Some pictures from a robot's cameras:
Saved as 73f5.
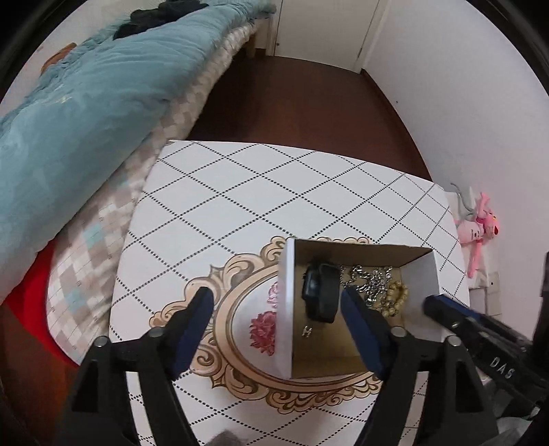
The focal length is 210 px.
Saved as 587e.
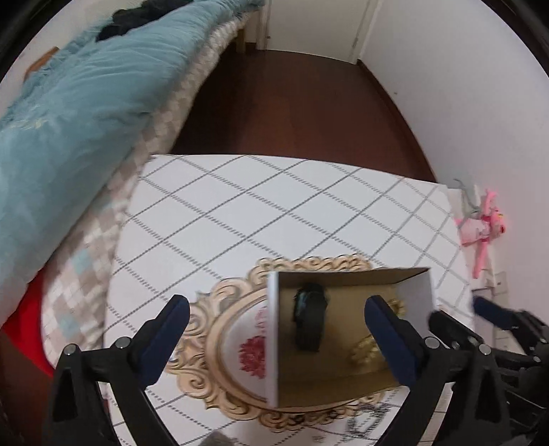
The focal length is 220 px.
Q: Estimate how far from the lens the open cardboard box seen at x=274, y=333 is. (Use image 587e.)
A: 15.4 cm
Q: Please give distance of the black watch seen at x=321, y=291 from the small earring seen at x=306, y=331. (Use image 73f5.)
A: 6.5 cm
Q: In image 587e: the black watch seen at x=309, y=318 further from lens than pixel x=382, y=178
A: no
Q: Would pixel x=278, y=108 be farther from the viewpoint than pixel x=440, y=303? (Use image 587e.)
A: yes
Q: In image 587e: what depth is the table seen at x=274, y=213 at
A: 28.1 cm
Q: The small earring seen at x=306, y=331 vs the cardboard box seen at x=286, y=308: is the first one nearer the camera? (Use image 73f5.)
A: no
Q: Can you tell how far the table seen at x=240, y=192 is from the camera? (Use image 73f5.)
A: 27.6 cm
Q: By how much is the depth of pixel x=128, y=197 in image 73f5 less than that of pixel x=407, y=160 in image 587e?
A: 80.2 cm
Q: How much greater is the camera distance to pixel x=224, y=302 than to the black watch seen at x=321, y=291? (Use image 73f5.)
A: 3.5 cm
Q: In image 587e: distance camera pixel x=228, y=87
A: 114.9 cm
